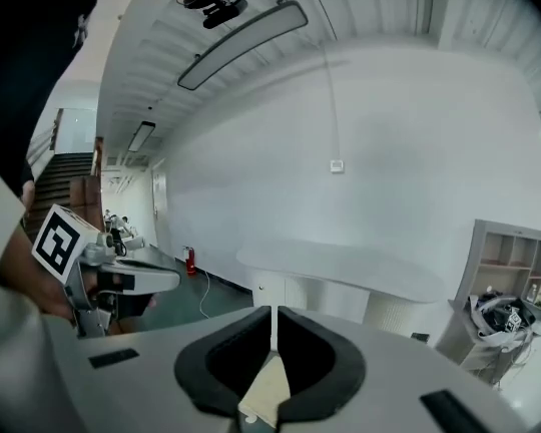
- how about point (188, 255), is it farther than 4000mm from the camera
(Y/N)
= N
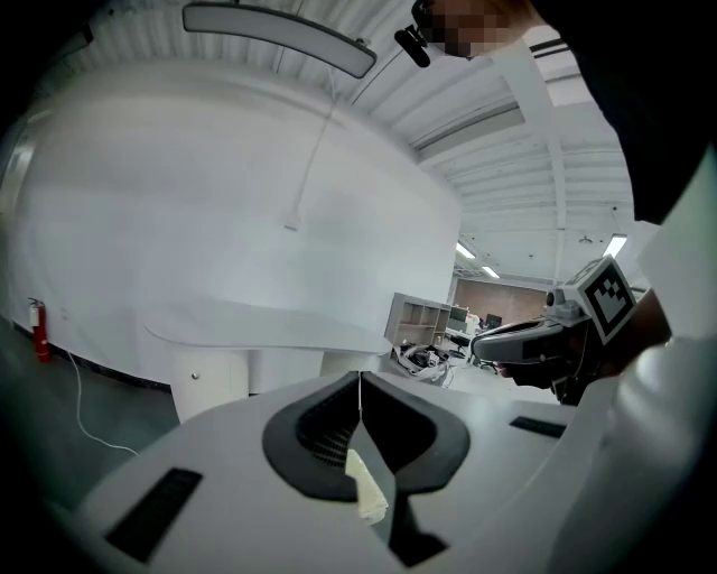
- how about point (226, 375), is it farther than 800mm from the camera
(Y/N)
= N
